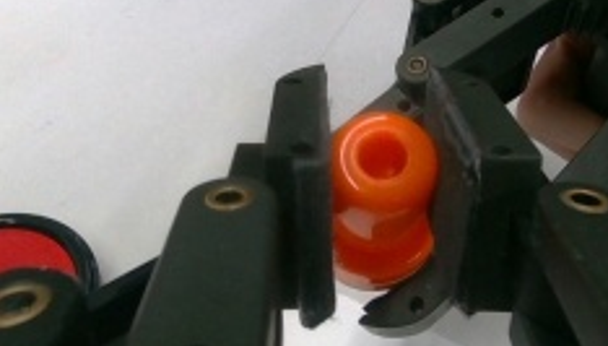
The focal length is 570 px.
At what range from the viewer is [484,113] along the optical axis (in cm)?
8.8

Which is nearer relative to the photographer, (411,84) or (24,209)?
(411,84)

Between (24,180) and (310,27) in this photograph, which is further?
(310,27)

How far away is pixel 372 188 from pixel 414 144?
0.01 m

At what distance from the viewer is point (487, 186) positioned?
0.08m

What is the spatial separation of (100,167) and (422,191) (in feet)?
0.59

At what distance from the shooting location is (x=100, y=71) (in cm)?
27.9

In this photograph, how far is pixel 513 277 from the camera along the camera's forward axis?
83 mm

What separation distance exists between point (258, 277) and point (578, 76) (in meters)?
0.15

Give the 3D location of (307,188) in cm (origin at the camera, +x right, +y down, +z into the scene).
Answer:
(0.1, 0.2, 8.0)

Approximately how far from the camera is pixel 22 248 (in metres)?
0.20

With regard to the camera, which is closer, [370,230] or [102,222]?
[370,230]

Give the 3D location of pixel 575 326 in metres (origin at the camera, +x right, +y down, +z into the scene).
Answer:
(0.031, 0.017, 0.062)

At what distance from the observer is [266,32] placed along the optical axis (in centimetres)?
31.1

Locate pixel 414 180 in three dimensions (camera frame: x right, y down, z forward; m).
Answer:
(0.019, 0.001, 0.095)

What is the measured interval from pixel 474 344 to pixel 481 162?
147 millimetres

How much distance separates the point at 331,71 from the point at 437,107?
0.662ft

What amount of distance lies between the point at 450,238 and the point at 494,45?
0.06 meters

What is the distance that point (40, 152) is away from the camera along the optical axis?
244mm

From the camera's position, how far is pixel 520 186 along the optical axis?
0.258ft

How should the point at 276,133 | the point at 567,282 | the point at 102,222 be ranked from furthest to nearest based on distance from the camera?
1. the point at 102,222
2. the point at 276,133
3. the point at 567,282

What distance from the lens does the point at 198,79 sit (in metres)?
0.28

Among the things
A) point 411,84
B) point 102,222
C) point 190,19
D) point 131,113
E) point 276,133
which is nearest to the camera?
point 276,133
